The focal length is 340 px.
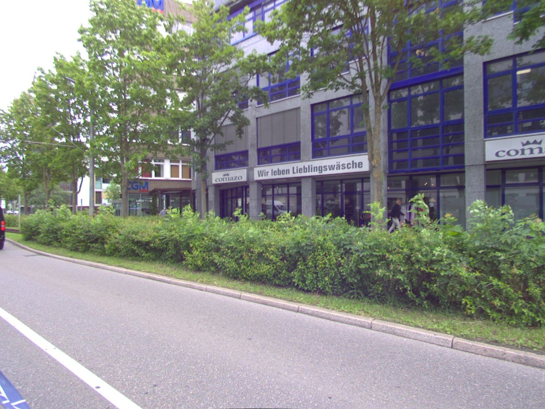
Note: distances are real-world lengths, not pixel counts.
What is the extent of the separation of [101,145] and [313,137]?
1329 centimetres

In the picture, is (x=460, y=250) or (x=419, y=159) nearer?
(x=460, y=250)

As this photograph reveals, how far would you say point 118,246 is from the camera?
984 cm

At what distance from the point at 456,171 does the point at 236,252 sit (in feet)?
42.3

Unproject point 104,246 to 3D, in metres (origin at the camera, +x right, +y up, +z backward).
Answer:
(-5.16, -1.25, -10.27)

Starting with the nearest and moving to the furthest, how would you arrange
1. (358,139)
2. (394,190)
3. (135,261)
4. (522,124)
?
(135,261)
(522,124)
(358,139)
(394,190)

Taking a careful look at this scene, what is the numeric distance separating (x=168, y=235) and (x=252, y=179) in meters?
11.7

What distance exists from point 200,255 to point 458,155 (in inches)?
447

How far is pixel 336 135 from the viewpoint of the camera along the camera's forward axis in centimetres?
2009

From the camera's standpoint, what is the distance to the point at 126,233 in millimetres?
9542

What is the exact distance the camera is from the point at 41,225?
14.9 meters

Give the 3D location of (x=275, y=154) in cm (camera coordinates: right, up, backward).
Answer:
(13, 270, -1900)

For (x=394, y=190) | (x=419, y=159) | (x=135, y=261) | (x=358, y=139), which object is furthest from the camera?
(x=394, y=190)

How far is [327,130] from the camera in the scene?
55.9 feet

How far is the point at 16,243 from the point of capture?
16.6 metres

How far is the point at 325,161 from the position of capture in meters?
16.7

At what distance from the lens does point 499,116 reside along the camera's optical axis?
41.2 feet

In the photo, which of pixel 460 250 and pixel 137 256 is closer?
pixel 460 250

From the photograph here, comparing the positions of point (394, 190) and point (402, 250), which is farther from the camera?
point (394, 190)

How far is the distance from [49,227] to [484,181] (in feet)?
56.1

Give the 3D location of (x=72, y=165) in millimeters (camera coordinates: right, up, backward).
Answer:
(-15665, 2975, -26023)

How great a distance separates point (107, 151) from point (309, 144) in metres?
16.5

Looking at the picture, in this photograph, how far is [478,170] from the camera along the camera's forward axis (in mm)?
12905
